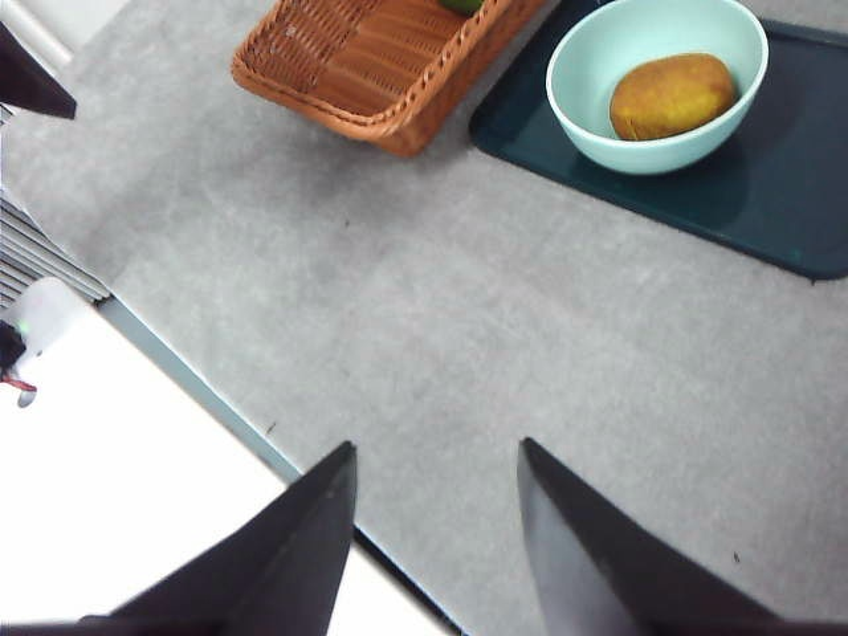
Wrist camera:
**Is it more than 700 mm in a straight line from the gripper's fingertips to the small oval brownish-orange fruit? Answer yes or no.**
No.

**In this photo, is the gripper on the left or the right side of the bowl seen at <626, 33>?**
left

